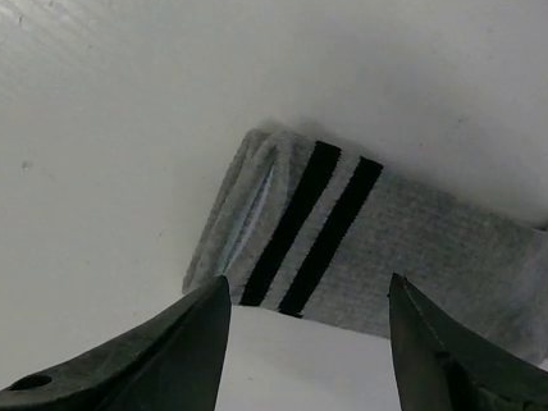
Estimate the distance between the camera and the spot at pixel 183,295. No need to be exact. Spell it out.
twenty-two centimetres
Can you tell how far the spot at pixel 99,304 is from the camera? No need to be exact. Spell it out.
twenty-two centimetres
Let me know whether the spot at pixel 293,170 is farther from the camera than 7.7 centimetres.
yes
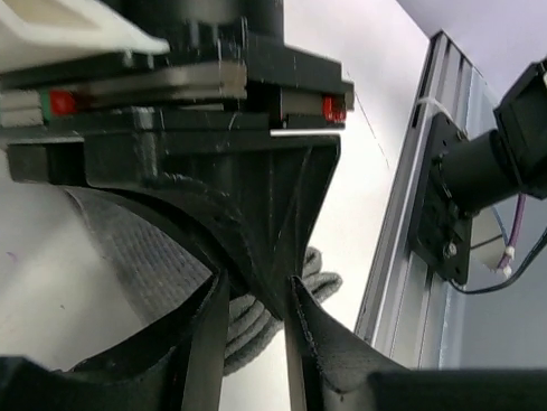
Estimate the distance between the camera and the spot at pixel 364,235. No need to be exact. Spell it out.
thirty-three centimetres
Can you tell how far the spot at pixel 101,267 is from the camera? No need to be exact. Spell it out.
twenty centimetres
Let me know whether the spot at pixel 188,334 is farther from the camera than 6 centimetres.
yes
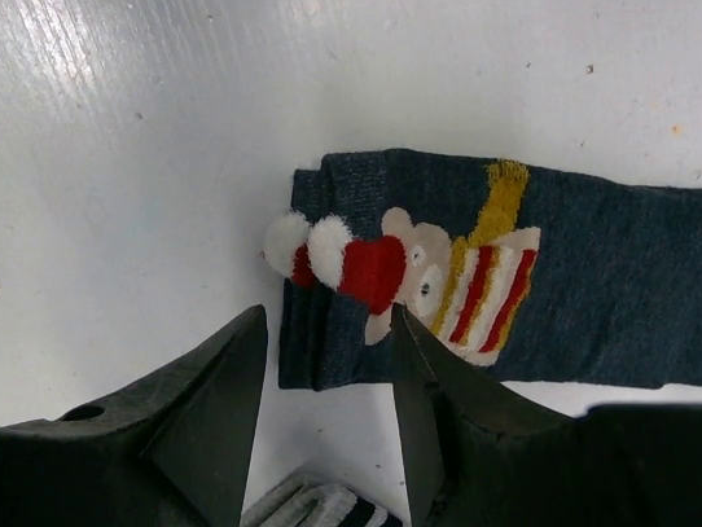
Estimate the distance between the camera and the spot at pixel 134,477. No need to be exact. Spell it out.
six centimetres
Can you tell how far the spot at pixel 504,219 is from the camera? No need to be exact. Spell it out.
seventeen centimetres
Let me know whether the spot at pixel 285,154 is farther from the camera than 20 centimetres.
no
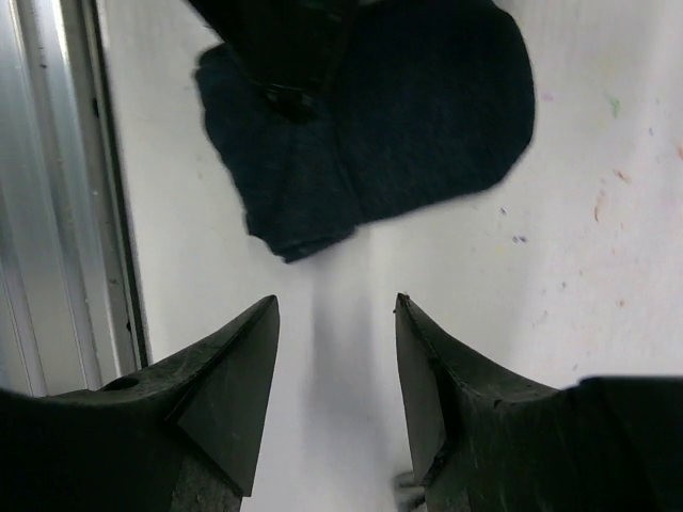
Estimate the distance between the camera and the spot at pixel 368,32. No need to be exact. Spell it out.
sixteen centimetres
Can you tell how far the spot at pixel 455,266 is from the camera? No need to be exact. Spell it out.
twenty centimetres
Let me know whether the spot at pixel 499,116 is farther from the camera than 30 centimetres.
no
